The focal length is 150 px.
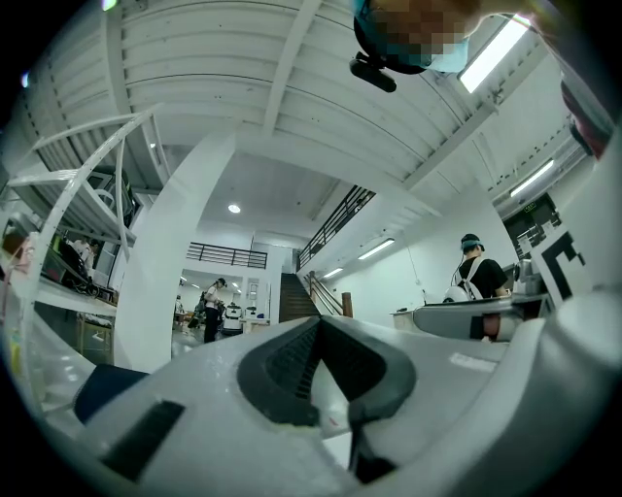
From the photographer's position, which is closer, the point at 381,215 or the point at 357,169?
the point at 357,169

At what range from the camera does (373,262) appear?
4.021 m

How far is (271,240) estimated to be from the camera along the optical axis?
6.887 meters

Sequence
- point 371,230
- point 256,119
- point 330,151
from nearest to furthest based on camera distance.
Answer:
point 256,119, point 330,151, point 371,230

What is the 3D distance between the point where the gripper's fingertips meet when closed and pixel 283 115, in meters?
1.791

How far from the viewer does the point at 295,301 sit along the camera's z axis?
4.105 m

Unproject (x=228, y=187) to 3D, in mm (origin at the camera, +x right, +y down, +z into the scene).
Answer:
(-3470, -2377, 5198)

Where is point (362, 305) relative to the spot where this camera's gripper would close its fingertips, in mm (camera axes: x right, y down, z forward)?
(1428, 1707, 3963)

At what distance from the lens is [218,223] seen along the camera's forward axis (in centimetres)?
619.5

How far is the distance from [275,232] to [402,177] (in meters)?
5.942

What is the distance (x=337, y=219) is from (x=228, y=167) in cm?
425.7

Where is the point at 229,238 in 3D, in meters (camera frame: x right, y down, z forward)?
(-3.906, -0.375, 6.184)

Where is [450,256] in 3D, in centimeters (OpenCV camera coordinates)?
(250.6, 19.2, 213.2)

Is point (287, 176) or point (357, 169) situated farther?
point (287, 176)

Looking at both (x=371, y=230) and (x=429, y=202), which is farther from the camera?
(x=371, y=230)

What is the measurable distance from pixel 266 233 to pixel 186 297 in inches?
194.61

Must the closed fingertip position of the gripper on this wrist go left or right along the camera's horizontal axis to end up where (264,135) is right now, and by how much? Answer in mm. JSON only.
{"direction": "left", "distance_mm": 510}

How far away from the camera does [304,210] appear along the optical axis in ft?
22.213

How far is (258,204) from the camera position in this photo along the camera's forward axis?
6.208 metres

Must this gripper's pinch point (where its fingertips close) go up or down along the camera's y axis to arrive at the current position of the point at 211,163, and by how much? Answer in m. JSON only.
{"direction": "up", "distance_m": 0.678}

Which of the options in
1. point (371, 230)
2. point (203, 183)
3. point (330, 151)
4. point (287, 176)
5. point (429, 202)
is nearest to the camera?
point (203, 183)

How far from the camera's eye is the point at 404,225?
307.0cm

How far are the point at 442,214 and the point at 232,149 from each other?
3.562m

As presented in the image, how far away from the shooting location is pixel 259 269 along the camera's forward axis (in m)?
5.989

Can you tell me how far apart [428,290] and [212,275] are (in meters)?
7.216

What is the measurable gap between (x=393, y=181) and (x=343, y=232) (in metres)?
1.833

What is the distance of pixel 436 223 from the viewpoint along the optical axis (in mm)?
2452
